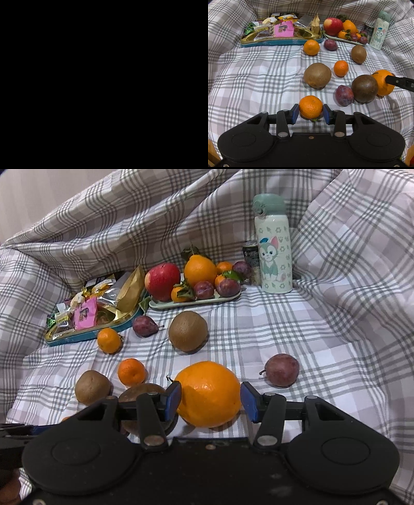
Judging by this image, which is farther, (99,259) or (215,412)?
(99,259)

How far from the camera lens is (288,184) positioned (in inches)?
10.01

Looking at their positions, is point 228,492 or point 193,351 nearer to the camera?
point 228,492

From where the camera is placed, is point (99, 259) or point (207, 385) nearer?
point (207, 385)

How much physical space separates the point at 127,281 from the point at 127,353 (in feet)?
0.538

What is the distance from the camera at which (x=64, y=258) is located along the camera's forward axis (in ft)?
1.210

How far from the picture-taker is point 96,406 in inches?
2.91

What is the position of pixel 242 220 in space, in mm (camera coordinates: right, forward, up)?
(63, 346, 248)

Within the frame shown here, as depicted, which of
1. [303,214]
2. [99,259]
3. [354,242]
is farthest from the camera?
[99,259]

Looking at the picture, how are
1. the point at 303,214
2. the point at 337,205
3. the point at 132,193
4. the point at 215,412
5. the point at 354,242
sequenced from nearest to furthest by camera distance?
the point at 215,412, the point at 354,242, the point at 337,205, the point at 303,214, the point at 132,193

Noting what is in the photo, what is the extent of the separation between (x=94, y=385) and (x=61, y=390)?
0.420ft

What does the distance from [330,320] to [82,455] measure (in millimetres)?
329

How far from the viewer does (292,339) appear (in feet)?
0.866

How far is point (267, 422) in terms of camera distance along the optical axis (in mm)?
68

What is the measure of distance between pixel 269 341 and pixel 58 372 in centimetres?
40.2

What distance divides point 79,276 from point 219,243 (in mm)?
406

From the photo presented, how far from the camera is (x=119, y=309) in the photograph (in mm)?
341

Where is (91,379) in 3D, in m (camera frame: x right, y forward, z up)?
(-0.165, 0.222, -0.055)

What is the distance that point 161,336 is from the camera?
0.320 m

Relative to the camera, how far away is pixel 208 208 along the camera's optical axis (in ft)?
1.050

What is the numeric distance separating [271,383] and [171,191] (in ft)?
1.394

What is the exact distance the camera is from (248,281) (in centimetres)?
39.0

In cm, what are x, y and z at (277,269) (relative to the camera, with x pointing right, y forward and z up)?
(11.8, 32.0, 12.6)
